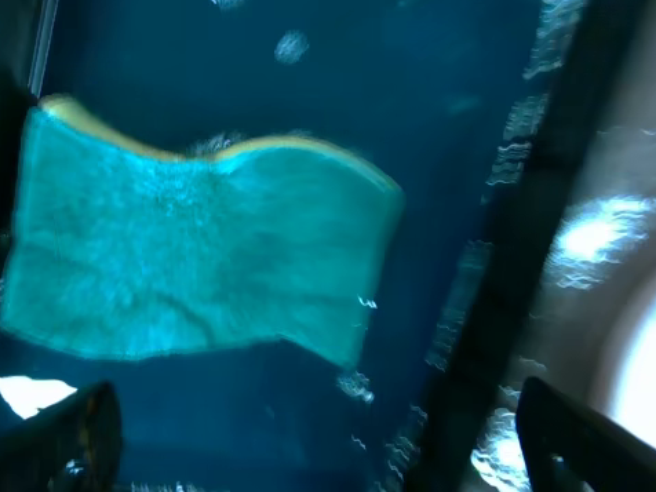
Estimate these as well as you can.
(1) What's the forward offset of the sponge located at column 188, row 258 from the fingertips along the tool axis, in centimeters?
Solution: 4.6
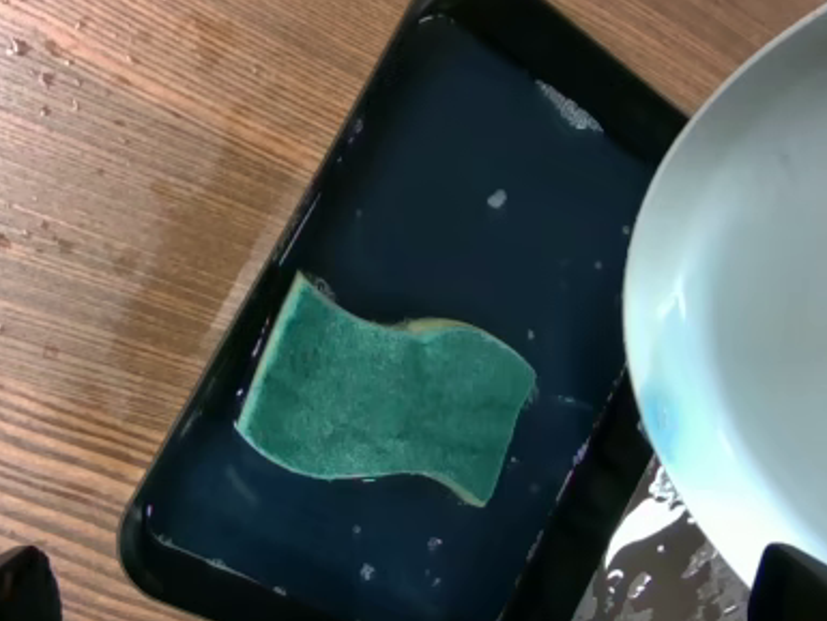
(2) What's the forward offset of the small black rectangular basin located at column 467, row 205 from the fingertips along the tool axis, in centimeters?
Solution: 23.4
